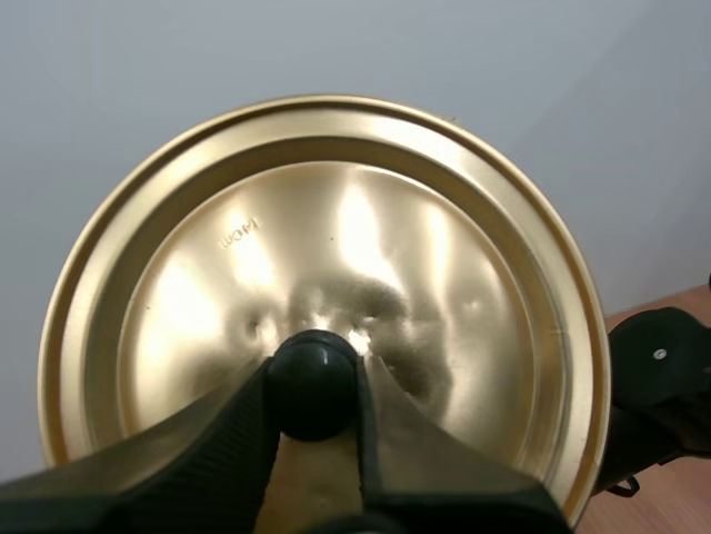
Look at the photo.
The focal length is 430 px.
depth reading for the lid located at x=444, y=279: 14.4 centimeters
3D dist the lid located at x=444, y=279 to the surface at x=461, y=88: 31.9 centimeters
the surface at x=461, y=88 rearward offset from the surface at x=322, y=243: 25.8 centimeters
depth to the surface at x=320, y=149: 14.5 centimeters
